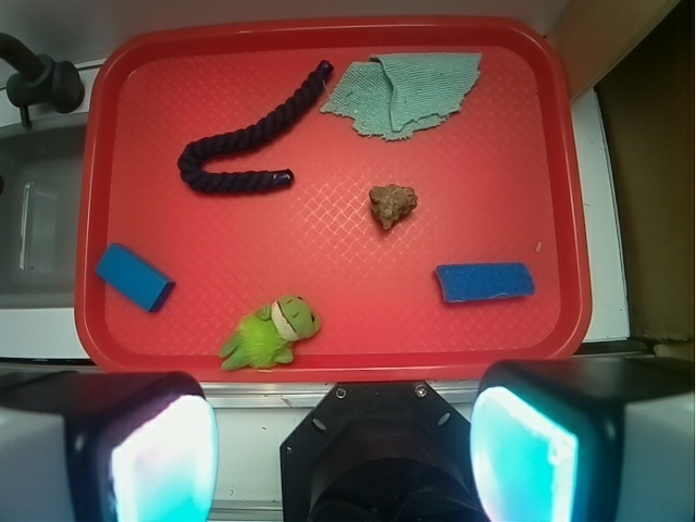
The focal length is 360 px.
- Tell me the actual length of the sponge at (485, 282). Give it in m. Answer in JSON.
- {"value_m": 0.076}
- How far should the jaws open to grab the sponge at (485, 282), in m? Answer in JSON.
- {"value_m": 0.029}
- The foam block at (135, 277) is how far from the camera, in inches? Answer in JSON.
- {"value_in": 11.2}
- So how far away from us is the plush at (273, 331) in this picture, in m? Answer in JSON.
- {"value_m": 0.259}
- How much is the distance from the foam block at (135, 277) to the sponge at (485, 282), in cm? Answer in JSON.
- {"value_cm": 27.8}
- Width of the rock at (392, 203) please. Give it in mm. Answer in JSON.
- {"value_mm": 36}
